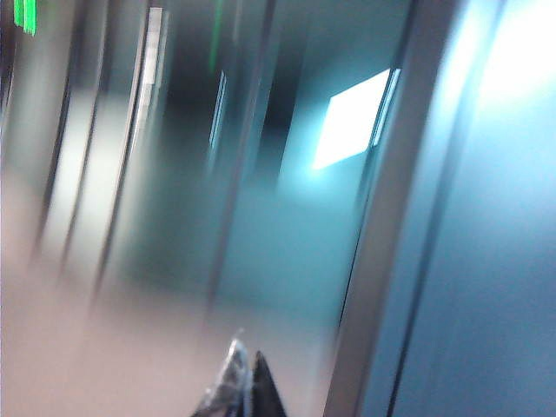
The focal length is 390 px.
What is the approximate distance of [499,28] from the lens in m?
0.304

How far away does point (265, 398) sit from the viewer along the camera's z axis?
81mm
